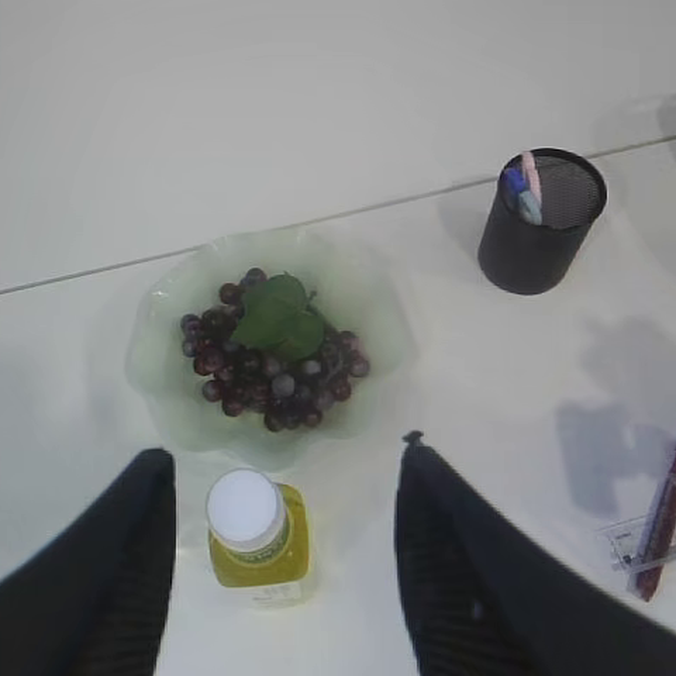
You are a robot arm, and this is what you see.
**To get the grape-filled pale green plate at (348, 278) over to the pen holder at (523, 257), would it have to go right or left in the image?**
right

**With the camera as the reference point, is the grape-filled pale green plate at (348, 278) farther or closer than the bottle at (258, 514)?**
farther

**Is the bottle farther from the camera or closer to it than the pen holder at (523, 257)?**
closer

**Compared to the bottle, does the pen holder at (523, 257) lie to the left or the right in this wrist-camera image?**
right

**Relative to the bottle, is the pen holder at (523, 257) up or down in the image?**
up

